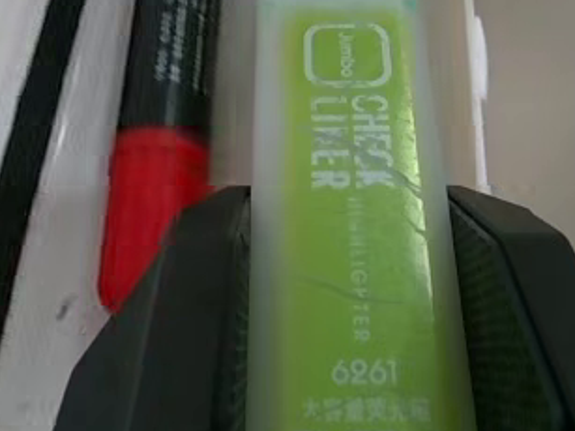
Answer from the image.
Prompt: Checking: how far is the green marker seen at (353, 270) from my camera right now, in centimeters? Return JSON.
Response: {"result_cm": 8.3}

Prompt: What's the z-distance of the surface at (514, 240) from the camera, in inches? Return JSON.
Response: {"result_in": 2.9}

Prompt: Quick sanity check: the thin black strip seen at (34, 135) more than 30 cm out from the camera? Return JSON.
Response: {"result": false}

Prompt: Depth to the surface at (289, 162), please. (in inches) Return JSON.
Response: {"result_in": 3.5}

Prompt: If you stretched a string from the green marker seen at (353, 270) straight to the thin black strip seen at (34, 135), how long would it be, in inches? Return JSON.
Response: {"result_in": 3.2}

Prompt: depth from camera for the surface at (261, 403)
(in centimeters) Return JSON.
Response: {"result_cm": 8.0}

